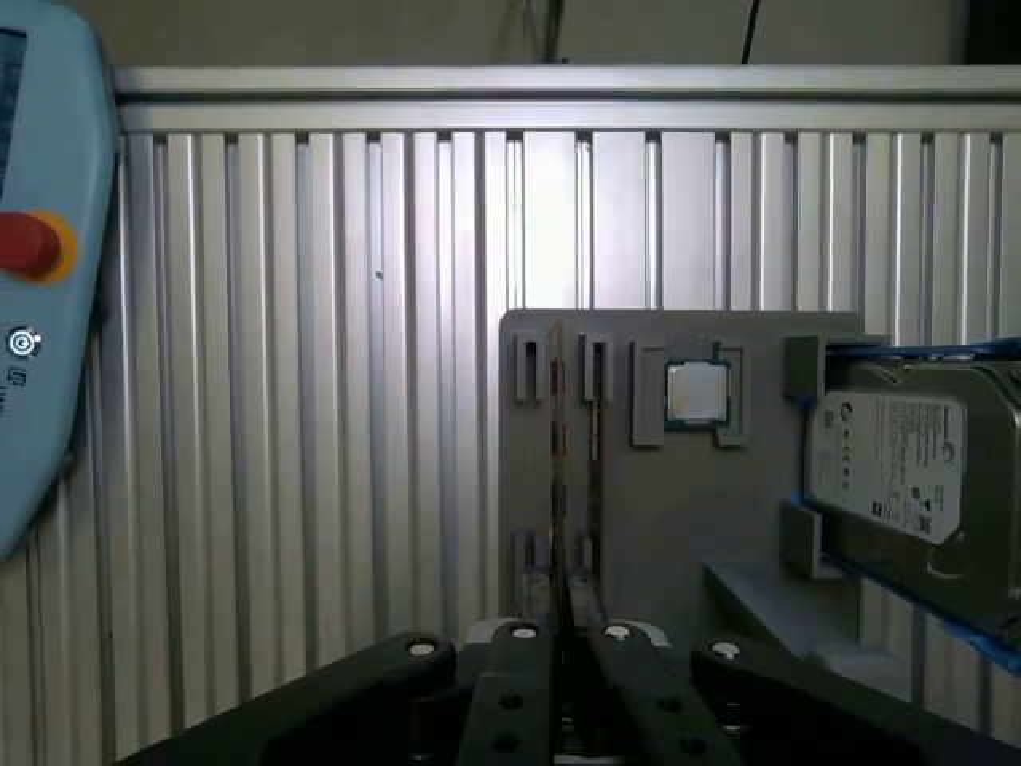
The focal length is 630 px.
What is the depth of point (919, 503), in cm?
25.3
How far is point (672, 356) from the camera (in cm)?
34.4
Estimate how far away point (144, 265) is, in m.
0.348
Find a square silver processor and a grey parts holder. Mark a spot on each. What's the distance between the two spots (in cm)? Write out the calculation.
Square silver processor: at (696, 383), depth ~ 33.6 cm
Grey parts holder: at (686, 503), depth ~ 35.0 cm
Offset in the image plane ~ 6.6 cm
Depth offset = 35.0 - 33.6 = 1.4 cm
Distance = sqrt(offset in the image plane**2 + depth offset**2) = sqrt(6.6**2 + 1.4**2) = 6.7 cm
